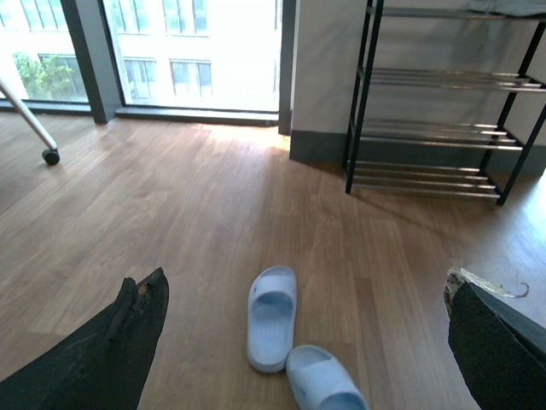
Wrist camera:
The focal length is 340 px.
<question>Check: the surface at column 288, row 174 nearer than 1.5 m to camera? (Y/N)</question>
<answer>Y</answer>
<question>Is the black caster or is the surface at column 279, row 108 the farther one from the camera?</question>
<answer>the surface at column 279, row 108</answer>
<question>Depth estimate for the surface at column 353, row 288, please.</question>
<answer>0.76 m</answer>
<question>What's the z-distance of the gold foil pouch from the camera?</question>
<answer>not in this picture</answer>
